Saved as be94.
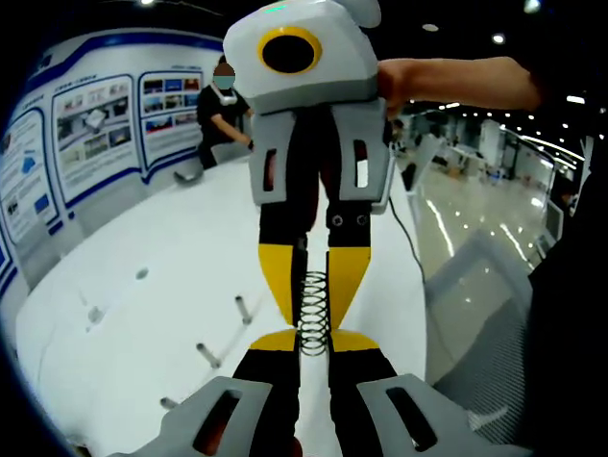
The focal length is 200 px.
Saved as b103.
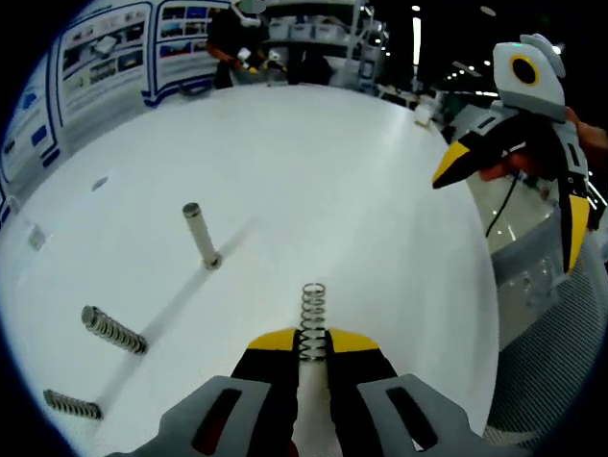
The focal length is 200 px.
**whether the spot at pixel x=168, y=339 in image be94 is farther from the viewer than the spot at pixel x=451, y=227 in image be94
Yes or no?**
no

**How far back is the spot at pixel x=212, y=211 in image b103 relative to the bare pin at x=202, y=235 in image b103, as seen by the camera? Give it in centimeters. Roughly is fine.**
7 cm

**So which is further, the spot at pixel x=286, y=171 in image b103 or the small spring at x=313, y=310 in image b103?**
the spot at pixel x=286, y=171 in image b103

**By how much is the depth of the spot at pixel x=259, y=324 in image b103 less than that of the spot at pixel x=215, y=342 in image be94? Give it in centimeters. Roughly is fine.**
13 cm

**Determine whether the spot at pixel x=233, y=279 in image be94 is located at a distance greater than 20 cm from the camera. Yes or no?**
yes

